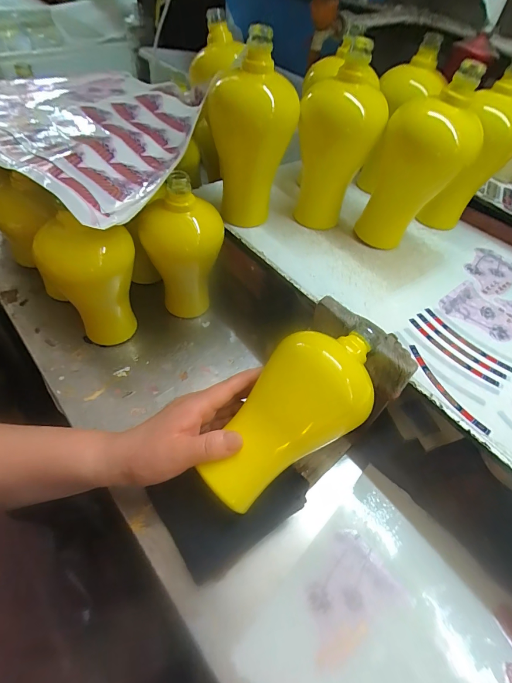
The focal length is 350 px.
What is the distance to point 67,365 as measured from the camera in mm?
474

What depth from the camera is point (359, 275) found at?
1.490 feet

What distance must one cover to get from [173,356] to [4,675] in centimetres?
35.5

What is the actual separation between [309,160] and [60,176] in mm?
295

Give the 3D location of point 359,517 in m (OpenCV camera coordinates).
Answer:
(0.116, 0.197, 0.386)

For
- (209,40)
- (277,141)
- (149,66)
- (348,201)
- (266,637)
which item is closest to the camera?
(266,637)

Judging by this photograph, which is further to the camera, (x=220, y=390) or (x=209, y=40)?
(x=209, y=40)

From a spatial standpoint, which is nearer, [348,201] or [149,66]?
[348,201]

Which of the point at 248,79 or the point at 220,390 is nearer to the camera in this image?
the point at 220,390

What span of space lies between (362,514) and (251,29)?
523 mm

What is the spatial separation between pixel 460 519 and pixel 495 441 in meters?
0.151

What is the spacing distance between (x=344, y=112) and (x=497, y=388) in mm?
346

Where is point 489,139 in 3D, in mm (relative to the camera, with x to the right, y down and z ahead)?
(294, -254, 435)

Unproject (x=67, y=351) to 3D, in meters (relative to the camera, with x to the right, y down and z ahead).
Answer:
(-0.266, 0.014, 0.488)

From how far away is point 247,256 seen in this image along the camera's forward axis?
490 millimetres

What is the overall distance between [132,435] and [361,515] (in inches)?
10.51

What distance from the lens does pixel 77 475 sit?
30.3 cm

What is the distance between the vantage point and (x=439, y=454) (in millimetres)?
442

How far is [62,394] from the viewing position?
0.446 meters

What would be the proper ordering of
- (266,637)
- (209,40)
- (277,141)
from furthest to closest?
(209,40) > (277,141) > (266,637)

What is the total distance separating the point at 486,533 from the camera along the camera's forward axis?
396mm

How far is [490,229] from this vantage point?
55.2cm

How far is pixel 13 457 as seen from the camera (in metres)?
0.304
